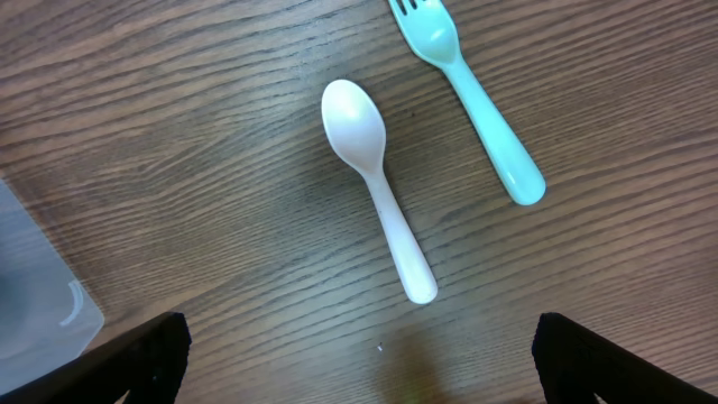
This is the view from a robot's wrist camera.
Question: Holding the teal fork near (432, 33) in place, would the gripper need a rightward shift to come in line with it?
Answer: yes

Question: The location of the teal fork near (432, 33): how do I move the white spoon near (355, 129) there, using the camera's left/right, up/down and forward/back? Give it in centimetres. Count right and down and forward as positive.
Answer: +4.1, -4.8, -1.2

